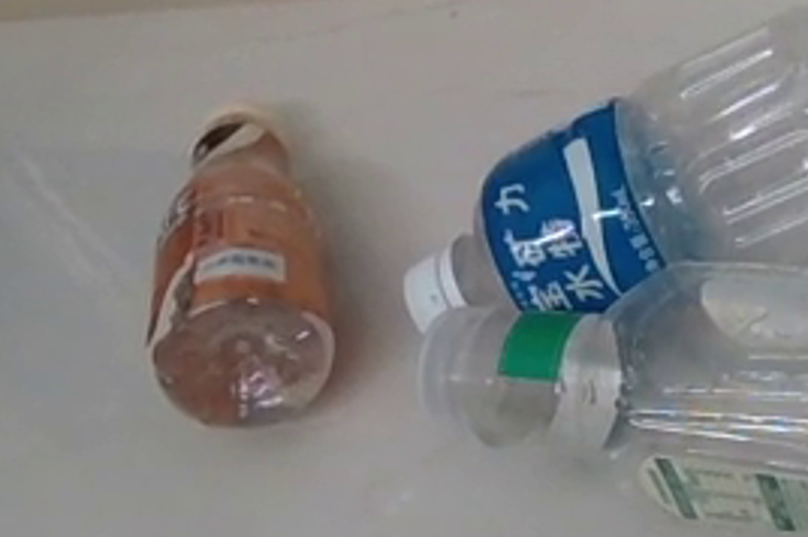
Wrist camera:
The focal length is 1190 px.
If a tool sweeps the blue-labelled bottle at pixel (764,152) rightward in the camera image, does the blue-labelled bottle at pixel (764,152) get closer to the orange-labelled bottle at pixel (242,309)? Format: JSON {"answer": "no"}
Which is horizontally closer to the right edge of the image, the orange-labelled bottle at pixel (242,309) or the blue-labelled bottle at pixel (764,152)? Format: JSON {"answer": "the blue-labelled bottle"}
To put the blue label at pixel (571,242) dead centre, is aiming the camera a bit more to the left the correct fix? Format: JSON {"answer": "no"}
Using top-left origin pixel coordinates, which of the blue-labelled bottle at pixel (764,152) or the blue label at pixel (571,242) has the maximum vertical coordinate? Format: JSON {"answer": "the blue label"}
